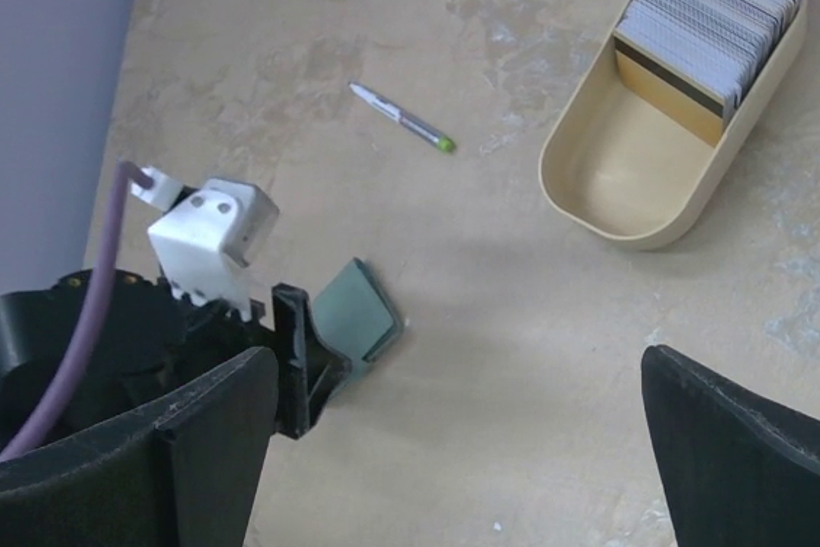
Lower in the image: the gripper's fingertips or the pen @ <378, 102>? In the image, the gripper's fingertips appear lower than the pen @ <378, 102>.
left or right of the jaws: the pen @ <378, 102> Left, no doubt.
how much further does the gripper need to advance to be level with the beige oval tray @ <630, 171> Estimated 24.1 centimetres.
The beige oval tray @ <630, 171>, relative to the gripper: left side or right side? Right.
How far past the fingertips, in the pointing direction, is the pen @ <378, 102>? Estimated 37.8 centimetres.
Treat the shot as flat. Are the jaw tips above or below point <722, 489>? The jaw tips appear above point <722, 489> in the shot.
